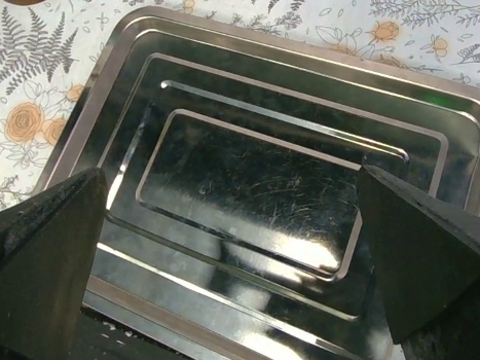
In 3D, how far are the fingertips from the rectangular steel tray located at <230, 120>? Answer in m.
approximately 0.230 meters
